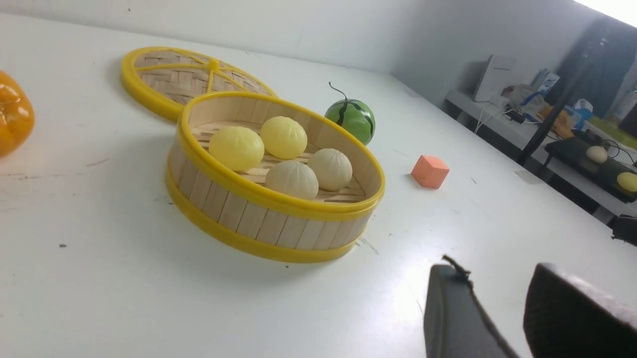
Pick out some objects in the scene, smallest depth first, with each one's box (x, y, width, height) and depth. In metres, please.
1. orange pumpkin: [0, 71, 35, 87], 0.363 m
2. round bamboo steamer basket: [165, 92, 220, 171], 0.389 m
3. yellow bun: [209, 126, 55, 45], 0.441 m
4. yellow bun: [260, 116, 48, 44], 0.502 m
5. round bamboo steamer basket: [121, 47, 156, 74], 0.572 m
6. green toy watermelon: [324, 83, 52, 62], 0.622 m
7. orange cube: [411, 156, 38, 33], 0.664 m
8. white electronic device: [473, 55, 43, 47], 1.572 m
9. white electronic device: [489, 94, 20, 15], 1.574 m

